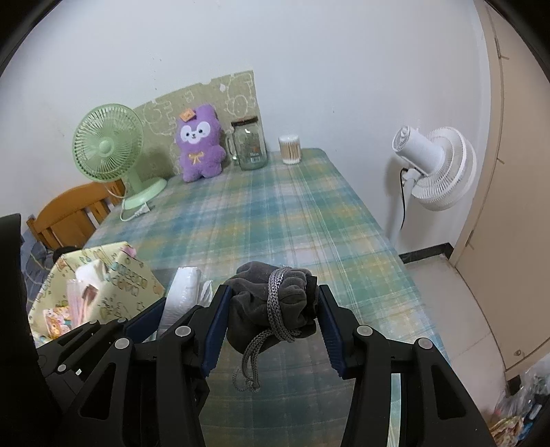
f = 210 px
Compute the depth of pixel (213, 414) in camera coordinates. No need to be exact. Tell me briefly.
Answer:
The z-distance from the camera to pixel (213, 414) is 6 in.
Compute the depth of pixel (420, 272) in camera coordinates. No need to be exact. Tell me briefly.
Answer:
The z-distance from the camera to pixel (420, 272) is 40 in.
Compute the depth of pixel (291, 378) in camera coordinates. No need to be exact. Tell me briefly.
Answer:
The z-distance from the camera to pixel (291, 378) is 7 in.
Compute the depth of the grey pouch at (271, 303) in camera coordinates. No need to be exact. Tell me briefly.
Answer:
The z-distance from the camera to the grey pouch at (271, 303) is 4 in.
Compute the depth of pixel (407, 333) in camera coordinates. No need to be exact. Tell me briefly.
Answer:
The z-distance from the camera to pixel (407, 333) is 7 in.
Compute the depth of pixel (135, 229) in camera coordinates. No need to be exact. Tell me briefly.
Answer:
The z-distance from the camera to pixel (135, 229) is 17 in.
